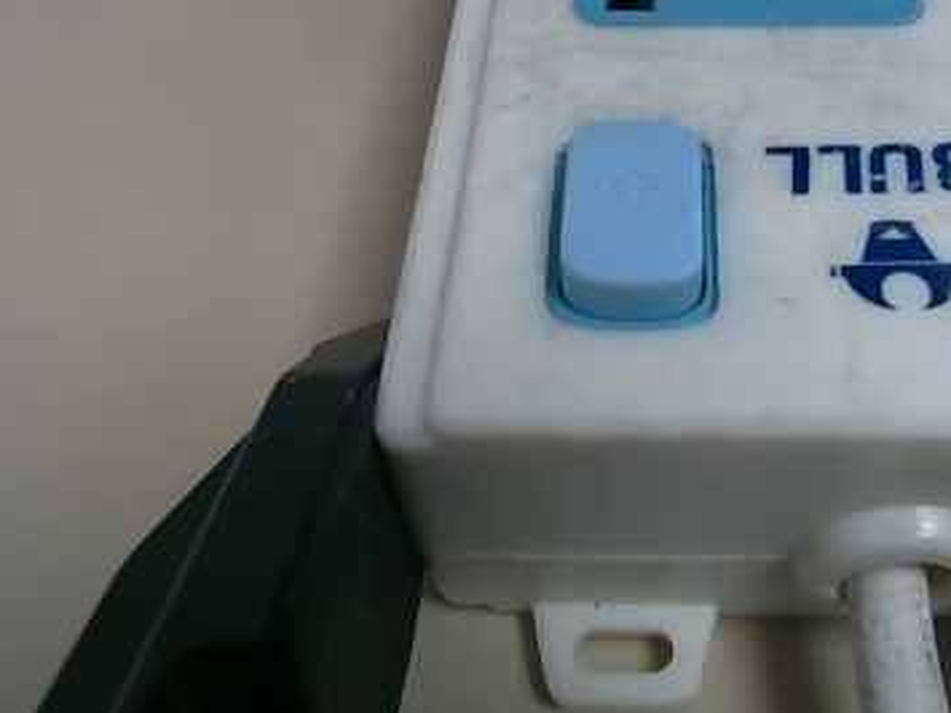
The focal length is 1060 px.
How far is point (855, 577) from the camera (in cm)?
8.0
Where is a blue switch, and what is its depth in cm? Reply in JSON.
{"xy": [633, 242], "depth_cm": 7.9}
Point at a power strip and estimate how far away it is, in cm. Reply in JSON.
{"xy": [764, 320], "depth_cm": 7.8}
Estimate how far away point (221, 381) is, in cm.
11.4
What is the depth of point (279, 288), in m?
0.122
